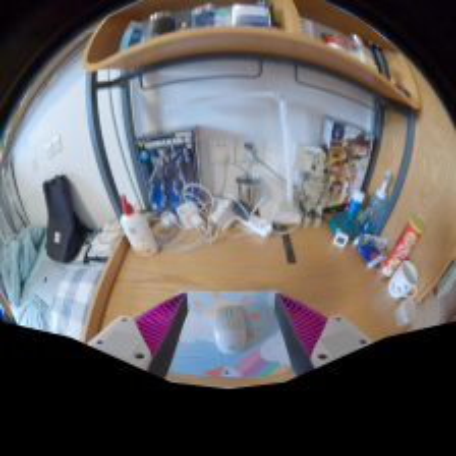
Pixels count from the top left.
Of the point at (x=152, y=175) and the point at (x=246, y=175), the point at (x=246, y=175) is lower.
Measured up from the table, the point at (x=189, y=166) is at 7 in.
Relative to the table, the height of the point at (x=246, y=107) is 14 in.
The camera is 15 in above the table.
